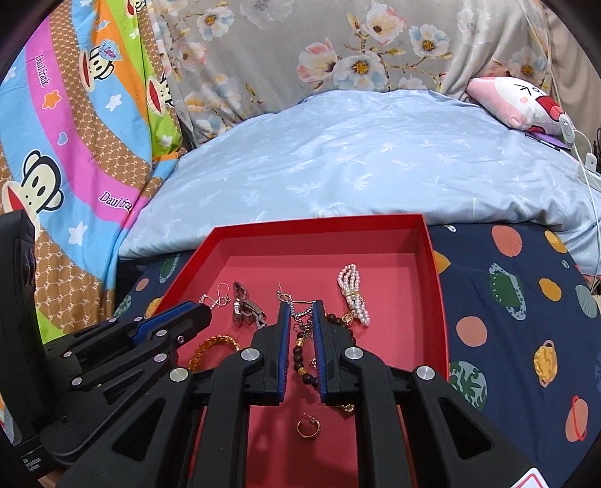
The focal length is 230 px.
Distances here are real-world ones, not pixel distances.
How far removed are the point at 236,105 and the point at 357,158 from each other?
2.663 ft

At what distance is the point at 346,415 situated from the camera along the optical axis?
132 millimetres

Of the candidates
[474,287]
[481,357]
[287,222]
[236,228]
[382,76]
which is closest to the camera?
[481,357]

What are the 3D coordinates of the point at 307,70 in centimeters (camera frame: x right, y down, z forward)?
(2.2, -73.5, 72.8)

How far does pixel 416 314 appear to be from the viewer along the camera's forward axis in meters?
0.175

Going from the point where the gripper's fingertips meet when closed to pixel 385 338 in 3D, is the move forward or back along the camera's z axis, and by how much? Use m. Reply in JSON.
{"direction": "forward", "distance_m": 0.040}

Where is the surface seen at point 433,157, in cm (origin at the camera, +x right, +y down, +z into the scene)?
(22.0, -16.0, 32.2)

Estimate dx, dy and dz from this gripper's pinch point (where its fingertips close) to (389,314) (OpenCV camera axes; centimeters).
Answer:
(7.4, 1.6, 5.5)

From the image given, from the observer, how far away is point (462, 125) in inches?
18.06

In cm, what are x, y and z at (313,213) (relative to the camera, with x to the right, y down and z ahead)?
(1.3, -4.5, 26.3)

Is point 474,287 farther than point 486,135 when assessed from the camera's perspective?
No

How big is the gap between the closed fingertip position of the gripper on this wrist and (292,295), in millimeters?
100

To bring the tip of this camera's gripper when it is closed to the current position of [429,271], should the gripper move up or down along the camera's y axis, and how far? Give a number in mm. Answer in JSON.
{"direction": "up", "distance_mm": 22}

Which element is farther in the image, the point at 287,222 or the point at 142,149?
the point at 142,149

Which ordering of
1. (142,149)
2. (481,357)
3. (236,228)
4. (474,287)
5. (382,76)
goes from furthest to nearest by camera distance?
(382,76) > (142,149) > (236,228) > (474,287) > (481,357)

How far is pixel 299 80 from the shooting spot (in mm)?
771

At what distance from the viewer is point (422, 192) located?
0.253 meters

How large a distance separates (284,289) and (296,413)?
0.412 ft

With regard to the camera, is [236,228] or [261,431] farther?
[236,228]

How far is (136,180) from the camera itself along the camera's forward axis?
1.604 ft

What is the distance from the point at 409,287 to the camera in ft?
0.649

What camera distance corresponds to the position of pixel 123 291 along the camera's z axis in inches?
13.94

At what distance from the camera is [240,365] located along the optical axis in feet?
0.233

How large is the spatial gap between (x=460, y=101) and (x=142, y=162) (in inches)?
44.86

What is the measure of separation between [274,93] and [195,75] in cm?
38.2

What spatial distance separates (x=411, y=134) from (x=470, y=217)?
31.1 cm

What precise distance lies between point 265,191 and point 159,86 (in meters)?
0.819
